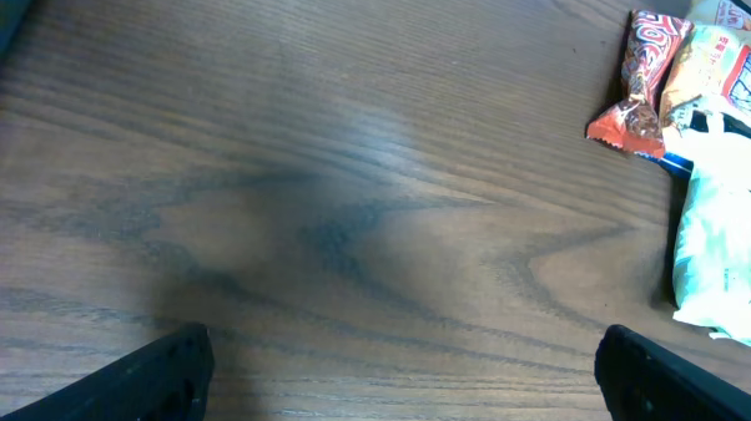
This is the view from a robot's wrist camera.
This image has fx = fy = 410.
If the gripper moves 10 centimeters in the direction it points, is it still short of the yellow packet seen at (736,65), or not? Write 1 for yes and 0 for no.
1

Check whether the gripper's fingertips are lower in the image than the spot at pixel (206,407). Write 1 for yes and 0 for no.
0.

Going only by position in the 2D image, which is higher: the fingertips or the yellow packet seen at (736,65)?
The yellow packet seen at (736,65).

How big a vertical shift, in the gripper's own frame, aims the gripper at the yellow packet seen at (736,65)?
2.9 centimeters up.

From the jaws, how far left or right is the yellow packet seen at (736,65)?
28.2 centimeters to the right.

